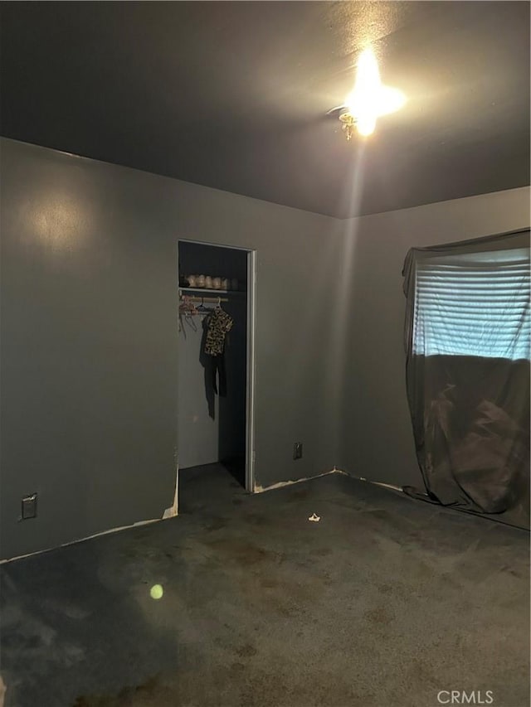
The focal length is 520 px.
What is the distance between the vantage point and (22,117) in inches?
96.7

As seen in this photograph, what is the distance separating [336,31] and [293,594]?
96.8 inches

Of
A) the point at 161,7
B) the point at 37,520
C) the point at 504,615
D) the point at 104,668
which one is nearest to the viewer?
the point at 161,7

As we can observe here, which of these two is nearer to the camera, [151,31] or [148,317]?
[151,31]

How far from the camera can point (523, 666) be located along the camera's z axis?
6.92ft

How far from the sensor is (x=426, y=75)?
196 centimetres

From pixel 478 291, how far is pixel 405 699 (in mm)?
2638

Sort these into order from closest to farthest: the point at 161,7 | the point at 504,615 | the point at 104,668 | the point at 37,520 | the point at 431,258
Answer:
1. the point at 161,7
2. the point at 104,668
3. the point at 504,615
4. the point at 37,520
5. the point at 431,258

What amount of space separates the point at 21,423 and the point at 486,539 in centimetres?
293

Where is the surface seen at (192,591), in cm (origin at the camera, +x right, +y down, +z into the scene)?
(-37, 121, 263)

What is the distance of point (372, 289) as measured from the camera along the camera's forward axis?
4430 millimetres

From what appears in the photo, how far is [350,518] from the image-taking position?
3.65 metres

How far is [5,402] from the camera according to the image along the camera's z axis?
2861mm

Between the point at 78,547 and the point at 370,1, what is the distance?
306 cm

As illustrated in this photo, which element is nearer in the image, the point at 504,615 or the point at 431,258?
the point at 504,615

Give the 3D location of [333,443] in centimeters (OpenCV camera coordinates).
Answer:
(63, 82, 475)

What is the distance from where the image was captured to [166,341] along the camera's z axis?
353cm

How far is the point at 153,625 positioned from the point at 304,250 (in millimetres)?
3016

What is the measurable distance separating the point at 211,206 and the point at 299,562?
243 centimetres

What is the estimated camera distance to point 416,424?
4078 mm

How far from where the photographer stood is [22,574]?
9.06 ft

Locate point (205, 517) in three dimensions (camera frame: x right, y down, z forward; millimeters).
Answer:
(-418, 1140, 3590)

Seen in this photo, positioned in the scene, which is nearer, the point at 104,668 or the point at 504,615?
the point at 104,668
